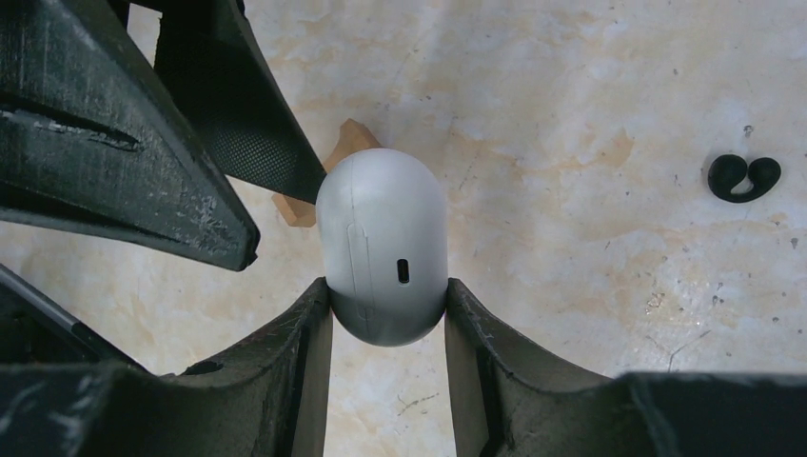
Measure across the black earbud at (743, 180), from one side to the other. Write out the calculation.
Physical size: about 1.9 cm
Edge pixels: (741, 202), (745, 162)
Size in pixels = sqrt((745 - 741)^2 + (202 - 162)^2) = 40 px
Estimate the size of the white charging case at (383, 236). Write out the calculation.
Physical size: about 6.1 cm
Edge pixels: (375, 148), (395, 345)
Size in pixels = sqrt((395 - 375)^2 + (345 - 148)^2) = 198 px
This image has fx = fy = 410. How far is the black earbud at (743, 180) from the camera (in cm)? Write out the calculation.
Distance = focal length * physical size / size in pixels = 410 * 1.9 / 40 = 19.5 cm
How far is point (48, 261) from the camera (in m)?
0.40
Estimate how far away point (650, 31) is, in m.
0.21
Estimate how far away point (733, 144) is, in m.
0.20
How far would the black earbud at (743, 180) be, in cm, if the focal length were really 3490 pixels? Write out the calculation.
Distance = focal length * physical size / size in pixels = 3490 * 1.9 / 40 = 165.8 cm
